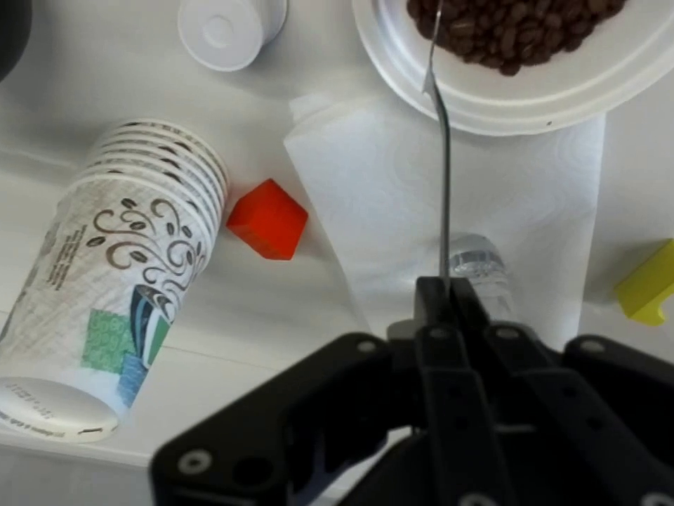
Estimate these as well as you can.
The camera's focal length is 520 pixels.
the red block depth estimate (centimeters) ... 33.8
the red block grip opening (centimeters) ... 4.9
